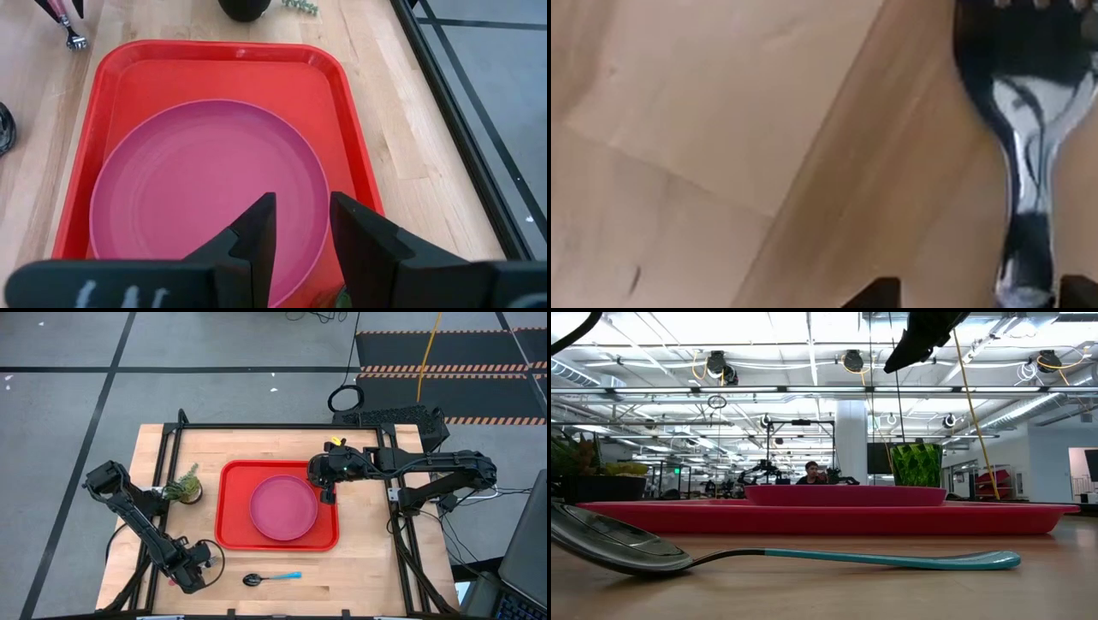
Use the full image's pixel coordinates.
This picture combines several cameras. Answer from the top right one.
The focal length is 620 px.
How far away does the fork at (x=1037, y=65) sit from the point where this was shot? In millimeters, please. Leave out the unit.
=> 96
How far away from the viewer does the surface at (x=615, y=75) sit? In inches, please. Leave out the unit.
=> 4.2
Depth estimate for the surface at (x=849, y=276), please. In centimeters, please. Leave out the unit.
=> 11.4
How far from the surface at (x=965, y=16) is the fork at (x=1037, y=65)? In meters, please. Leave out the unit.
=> 0.014
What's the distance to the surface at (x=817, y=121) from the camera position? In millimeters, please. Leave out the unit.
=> 107
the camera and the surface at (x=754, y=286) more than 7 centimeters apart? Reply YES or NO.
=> YES
